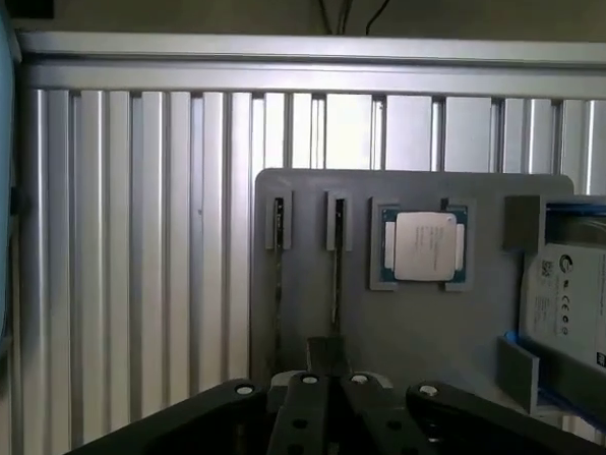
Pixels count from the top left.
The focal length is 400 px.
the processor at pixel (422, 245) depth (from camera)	246mm
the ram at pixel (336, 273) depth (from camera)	255mm
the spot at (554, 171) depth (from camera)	271mm
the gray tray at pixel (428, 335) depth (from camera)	262mm
